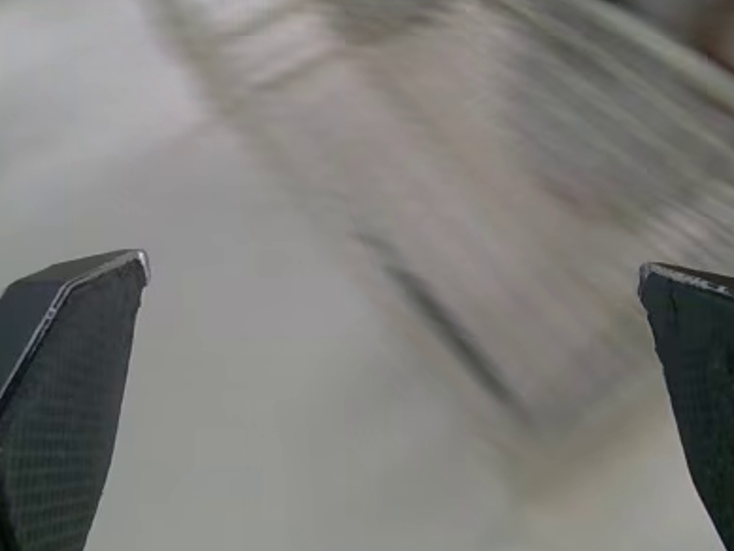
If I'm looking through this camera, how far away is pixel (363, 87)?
36.9 cm

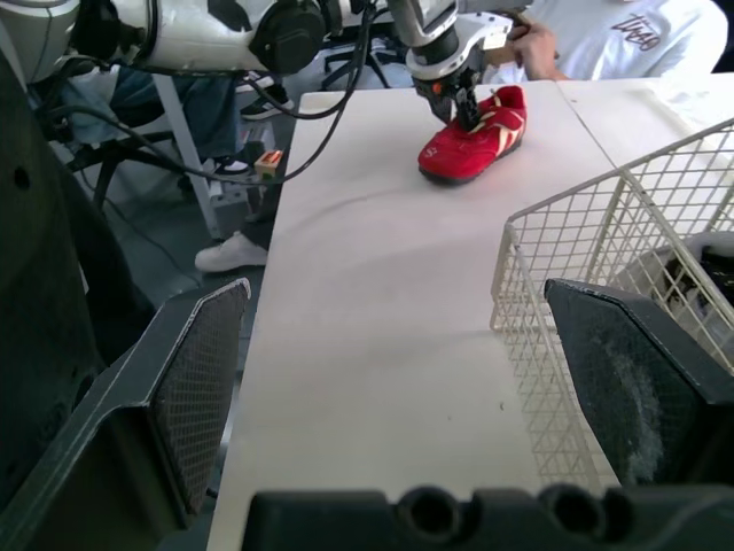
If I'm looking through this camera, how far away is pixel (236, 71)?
39.1 cm

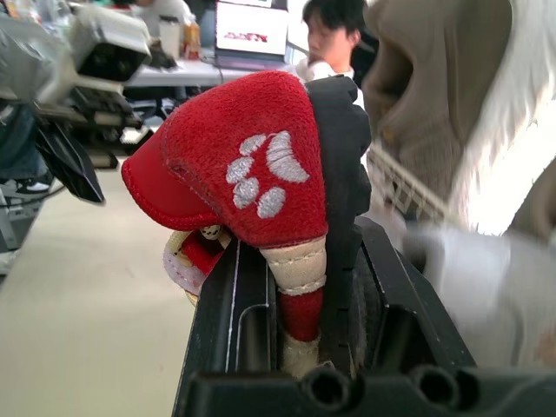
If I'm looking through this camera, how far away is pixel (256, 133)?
6.3 cm

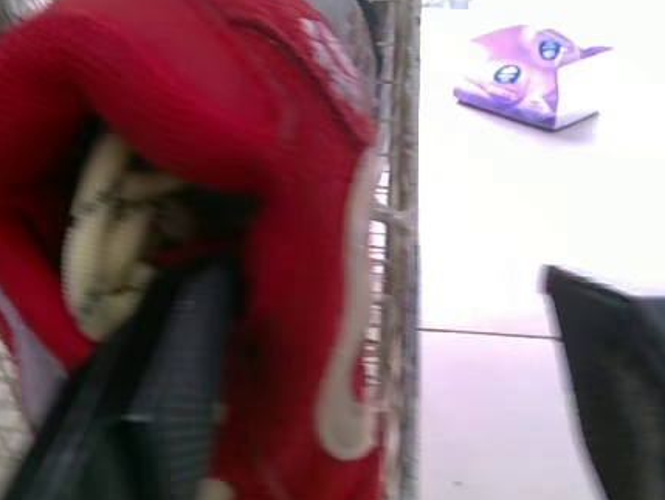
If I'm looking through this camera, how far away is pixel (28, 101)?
7.7 cm

